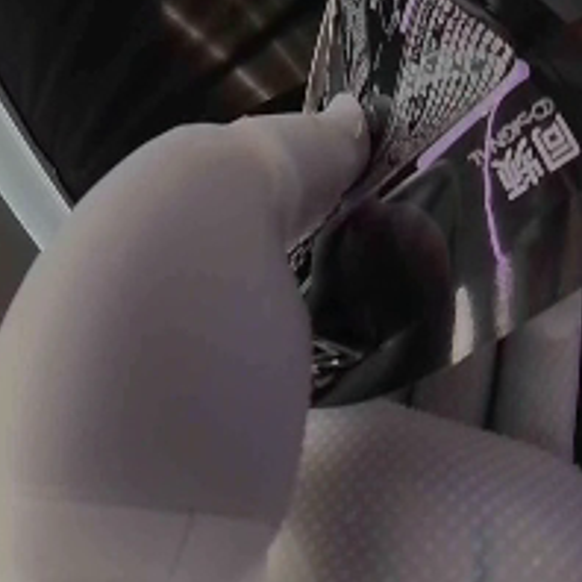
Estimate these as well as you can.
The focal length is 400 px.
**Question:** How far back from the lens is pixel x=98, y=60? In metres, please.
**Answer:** Somewhere near 1.172 metres.

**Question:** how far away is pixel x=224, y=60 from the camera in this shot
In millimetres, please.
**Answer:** Depth: 1193 millimetres.

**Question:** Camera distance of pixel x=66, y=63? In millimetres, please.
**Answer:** Pixel x=66, y=63 sits about 1168 millimetres away.

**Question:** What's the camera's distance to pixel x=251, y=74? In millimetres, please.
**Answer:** I'd say 1223 millimetres.

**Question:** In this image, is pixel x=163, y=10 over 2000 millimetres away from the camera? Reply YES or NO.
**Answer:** NO

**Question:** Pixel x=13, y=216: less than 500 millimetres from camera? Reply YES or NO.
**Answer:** NO

